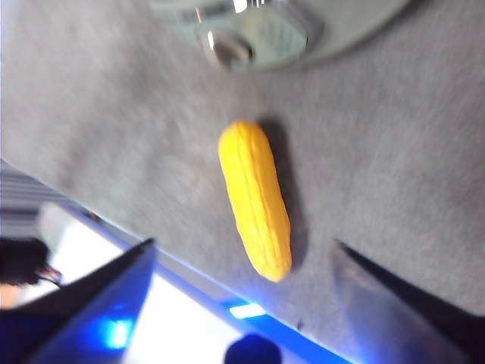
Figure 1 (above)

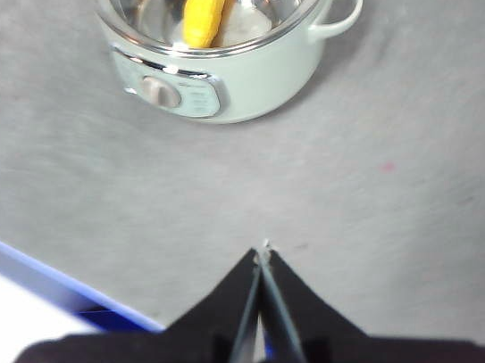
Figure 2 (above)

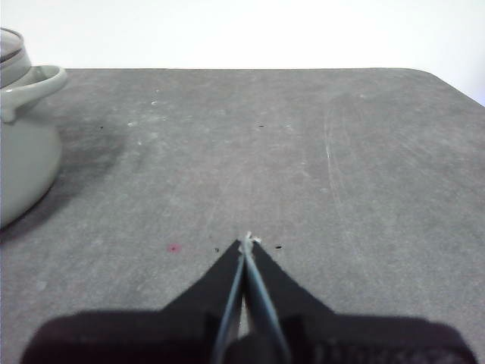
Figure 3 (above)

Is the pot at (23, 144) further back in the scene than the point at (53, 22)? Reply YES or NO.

NO.

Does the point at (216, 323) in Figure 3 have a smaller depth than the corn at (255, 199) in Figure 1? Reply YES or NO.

YES.

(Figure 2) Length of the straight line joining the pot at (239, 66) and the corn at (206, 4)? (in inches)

4.8

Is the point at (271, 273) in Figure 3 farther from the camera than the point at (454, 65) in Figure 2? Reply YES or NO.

NO.

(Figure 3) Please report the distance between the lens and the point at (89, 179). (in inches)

14.5

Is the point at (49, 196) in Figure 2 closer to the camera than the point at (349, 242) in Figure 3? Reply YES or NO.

NO.

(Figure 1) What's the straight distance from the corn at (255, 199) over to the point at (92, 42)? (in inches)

15.4

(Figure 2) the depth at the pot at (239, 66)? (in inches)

14.2

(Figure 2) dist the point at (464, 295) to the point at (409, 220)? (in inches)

3.5

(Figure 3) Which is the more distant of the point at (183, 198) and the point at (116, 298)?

point at (183, 198)

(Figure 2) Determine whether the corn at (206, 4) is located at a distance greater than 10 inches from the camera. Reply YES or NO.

YES.

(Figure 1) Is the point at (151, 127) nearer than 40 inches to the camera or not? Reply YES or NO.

YES.

